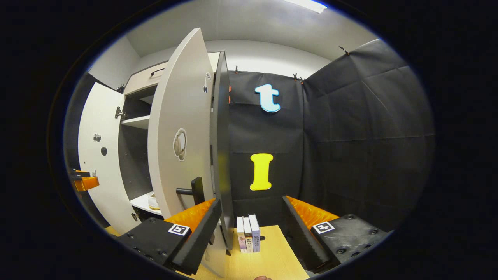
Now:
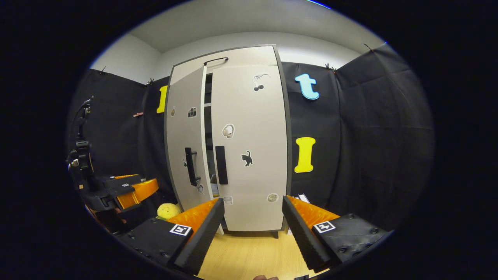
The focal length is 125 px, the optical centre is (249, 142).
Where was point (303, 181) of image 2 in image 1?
[259, 199]
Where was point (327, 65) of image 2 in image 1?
[294, 75]
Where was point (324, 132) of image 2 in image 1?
[284, 148]
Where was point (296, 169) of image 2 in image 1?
[252, 187]
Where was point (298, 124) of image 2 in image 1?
[253, 139]
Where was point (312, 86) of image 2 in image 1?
[274, 97]
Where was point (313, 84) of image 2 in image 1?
[274, 96]
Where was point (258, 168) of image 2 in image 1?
hidden
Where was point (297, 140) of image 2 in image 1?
[252, 157]
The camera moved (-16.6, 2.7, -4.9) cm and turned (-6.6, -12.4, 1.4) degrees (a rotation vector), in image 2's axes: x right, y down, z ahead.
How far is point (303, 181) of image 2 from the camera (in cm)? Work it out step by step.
In image 1: (259, 199)
Lens distortion: too large to triangulate
Depth by eye ≈ 96.2 cm
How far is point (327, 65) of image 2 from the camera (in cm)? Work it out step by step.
In image 1: (294, 75)
Lens distortion: too large to triangulate
Depth by eye ≈ 87.9 cm
